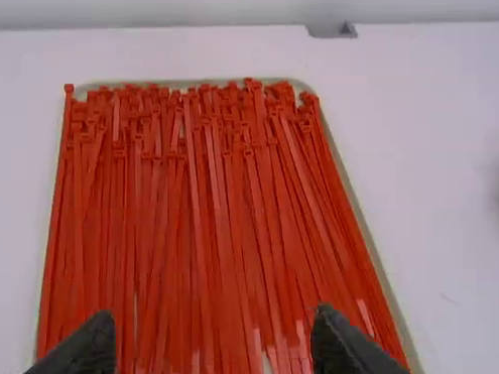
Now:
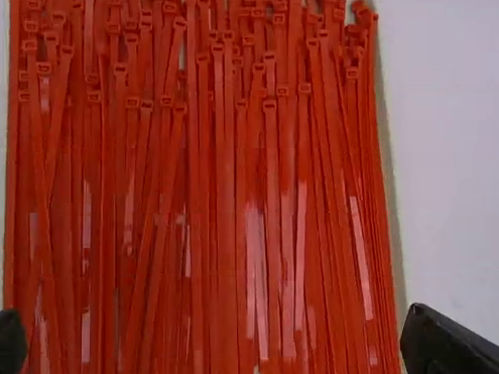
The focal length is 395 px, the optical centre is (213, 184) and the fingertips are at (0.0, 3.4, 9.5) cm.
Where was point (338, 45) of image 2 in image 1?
[292, 115]
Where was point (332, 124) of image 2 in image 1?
[297, 160]
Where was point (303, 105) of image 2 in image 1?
[273, 150]
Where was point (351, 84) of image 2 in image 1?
[307, 135]
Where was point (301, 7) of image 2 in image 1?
[263, 96]
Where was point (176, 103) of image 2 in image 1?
[179, 155]
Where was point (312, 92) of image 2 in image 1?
[278, 142]
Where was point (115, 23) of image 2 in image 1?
[134, 112]
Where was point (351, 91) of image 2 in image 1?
[308, 139]
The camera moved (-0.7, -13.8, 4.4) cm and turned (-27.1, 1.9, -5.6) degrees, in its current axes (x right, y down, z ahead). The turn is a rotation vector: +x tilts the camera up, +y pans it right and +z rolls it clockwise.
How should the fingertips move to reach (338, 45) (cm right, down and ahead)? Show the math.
Same point in image 1: (292, 115)
Lens distortion: small
Corrected for the turn = (292, 115) rotated by (27.1, -1.9, 5.6) degrees = (313, -101)
Shift in y = -101 - 45 = -146 px
Pixels from centre = -101 - 184 = -285 px
Depth = (focal length · move down - pixels from centre · move ahead) / shift = (395 · (-13.8) - (-285) · 4.4) / (-146) = (-5451 - (-1254)) / (-146) = -4197 / (-146) = 28.7 cm
Right of the camera = (x - centre x) · depth / focal length = (338 - 213) · 28.7 / 395 = 9.1 cm
Down from the camera = (y - centre y) · depth / focal length = (45 - 184) · 28.7 / 395 = -10.1 cm
Offset = (right, down, depth) - fingertips = (9.1, -10.1, 28.7) - (0.0, 3.4, 9.5) = (9.1, -13.5, 19.2) cm
Would the fingertips close on that exact spot? no
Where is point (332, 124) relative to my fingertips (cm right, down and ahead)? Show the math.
Same point in image 1: (297, 160)
Lens distortion: small
Corrected for the turn = (297, 160) rotated by (27.1, -1.9, 5.6) degrees = (307, -38)
Shift in y = -38 - 124 = -162 px
Pixels from centre = -38 - 184 = -222 px
Depth = (focal length · move down - pixels from centre · move ahead) / shift = (395 · (-13.8) - (-222) · 4.4) / (-162) = (-5451 - (-976.8)) / (-162) = -4474.2 / (-162) = 27.6 cm
Right of the camera = (x - centre x) · depth / focal length = (332 - 213) · 27.6 / 395 = 8.3 cm
Down from the camera = (y - centre y) · depth / focal length = (124 - 184) · 27.6 / 395 = -4.2 cm
Offset = (right, down, depth) - fingertips = (8.3, -4.2, 27.6) - (0.0, 3.4, 9.5) = (8.3, -7.6, 18.1) cm
Would the fingertips close on that exact spot? no
